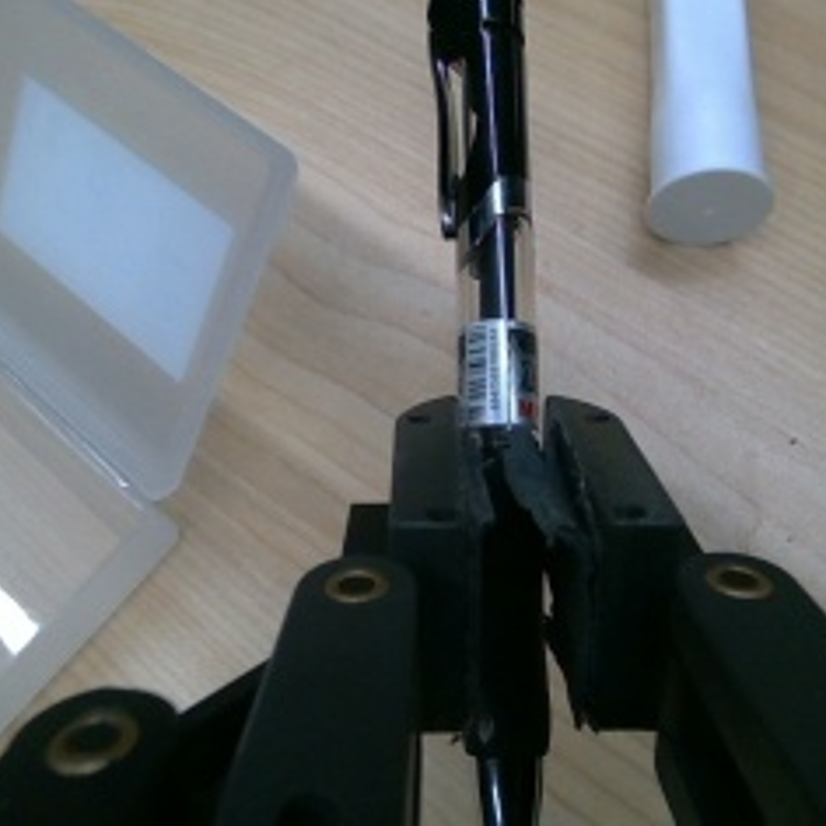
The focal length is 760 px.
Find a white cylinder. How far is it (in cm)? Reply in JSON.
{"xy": [712, 197], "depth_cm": 16.5}
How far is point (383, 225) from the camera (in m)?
0.19
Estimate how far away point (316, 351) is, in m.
0.17
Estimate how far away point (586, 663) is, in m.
0.08
